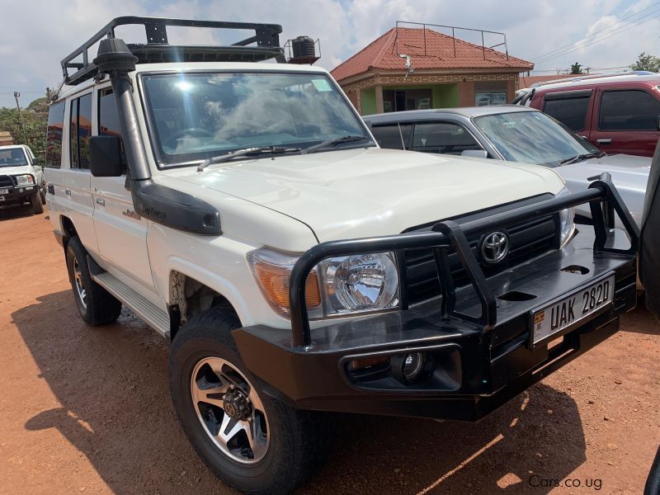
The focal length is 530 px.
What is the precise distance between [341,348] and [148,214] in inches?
56.1

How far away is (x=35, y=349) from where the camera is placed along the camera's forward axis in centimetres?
473

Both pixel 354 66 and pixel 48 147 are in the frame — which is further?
pixel 354 66

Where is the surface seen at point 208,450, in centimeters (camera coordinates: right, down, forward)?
(-60, 100, 261)

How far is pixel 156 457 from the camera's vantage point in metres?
2.92

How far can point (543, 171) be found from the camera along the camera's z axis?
2.82m

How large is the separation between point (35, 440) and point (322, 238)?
247cm

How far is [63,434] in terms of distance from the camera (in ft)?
10.6

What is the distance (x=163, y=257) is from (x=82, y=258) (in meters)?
2.23

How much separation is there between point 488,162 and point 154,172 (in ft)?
6.09

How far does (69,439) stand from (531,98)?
6843mm

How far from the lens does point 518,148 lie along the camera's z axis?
511 cm

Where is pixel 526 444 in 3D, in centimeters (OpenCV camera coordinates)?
(102, 102, 274)

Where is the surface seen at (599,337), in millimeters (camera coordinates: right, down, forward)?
(1220, 405, 2393)

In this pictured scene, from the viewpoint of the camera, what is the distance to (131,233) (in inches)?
125

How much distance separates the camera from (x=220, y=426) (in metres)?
2.61

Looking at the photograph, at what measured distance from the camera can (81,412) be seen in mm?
3475

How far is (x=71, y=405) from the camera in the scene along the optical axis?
3.60m

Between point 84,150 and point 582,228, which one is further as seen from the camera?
point 84,150

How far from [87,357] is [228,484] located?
2.45 metres

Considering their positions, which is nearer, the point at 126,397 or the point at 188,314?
the point at 188,314

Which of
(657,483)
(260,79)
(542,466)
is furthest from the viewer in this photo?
(260,79)

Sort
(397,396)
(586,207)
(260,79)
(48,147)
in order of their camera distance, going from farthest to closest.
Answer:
(48,147), (586,207), (260,79), (397,396)
